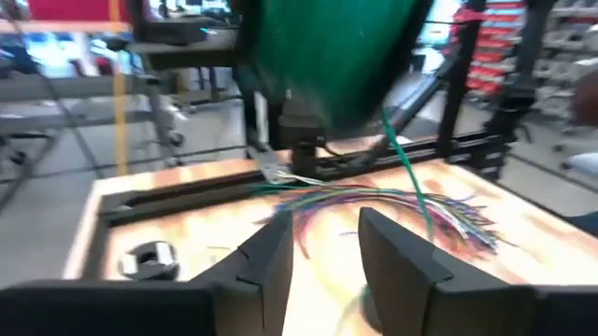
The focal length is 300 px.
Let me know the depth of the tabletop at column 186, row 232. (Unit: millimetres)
483

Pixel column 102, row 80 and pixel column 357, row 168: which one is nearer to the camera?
pixel column 357, row 168

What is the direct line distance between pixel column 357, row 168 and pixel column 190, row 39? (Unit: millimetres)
535

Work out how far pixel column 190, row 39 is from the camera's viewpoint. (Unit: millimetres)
768

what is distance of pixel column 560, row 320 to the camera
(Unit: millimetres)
36

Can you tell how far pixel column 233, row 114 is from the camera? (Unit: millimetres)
3264

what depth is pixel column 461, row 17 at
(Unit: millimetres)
592

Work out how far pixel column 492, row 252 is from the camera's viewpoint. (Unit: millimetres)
453

